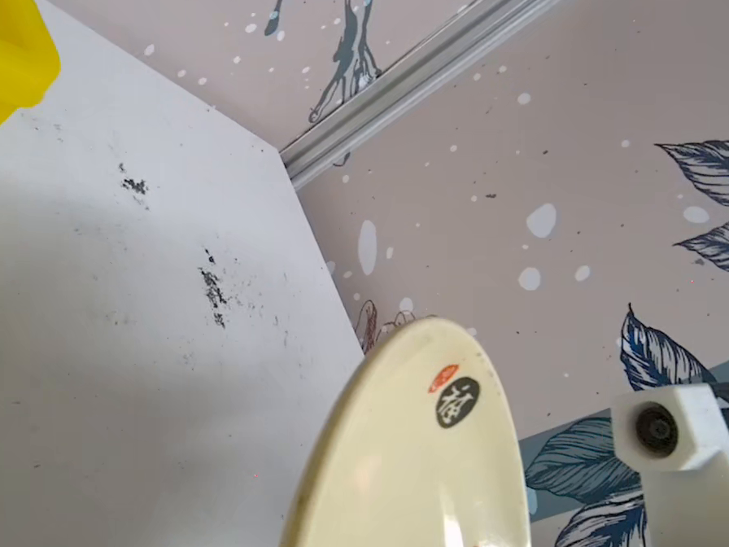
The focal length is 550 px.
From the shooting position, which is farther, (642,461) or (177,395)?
(177,395)

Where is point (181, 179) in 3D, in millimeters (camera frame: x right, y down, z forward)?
(-153, -72, 443)

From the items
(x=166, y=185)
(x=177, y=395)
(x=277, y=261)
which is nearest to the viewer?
(x=177, y=395)

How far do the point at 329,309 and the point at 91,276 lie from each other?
1.163ft

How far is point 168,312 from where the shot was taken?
34.1 centimetres

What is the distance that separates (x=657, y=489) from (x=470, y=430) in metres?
0.119

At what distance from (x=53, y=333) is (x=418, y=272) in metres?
0.515

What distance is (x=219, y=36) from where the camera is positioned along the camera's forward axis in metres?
0.542

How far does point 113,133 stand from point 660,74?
546 mm

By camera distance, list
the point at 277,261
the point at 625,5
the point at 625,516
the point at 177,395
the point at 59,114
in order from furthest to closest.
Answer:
the point at 625,5 > the point at 625,516 > the point at 277,261 > the point at 59,114 > the point at 177,395

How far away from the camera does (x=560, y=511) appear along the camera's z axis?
630mm

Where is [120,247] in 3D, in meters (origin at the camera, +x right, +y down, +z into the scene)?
(-0.154, -0.016, 0.328)

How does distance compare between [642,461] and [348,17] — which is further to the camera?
[348,17]

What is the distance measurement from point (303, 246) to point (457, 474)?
18.99 inches

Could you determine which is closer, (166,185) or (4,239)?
(4,239)

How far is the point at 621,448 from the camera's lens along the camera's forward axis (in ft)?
0.832

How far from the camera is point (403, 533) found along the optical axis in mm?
149

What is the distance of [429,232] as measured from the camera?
715 millimetres

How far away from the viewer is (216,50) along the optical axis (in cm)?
55.1

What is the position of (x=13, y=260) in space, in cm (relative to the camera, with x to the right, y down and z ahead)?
(-17.1, -0.7, 24.4)

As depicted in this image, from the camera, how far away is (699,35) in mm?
643

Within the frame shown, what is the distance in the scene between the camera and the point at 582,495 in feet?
2.051

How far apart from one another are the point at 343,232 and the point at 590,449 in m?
0.375
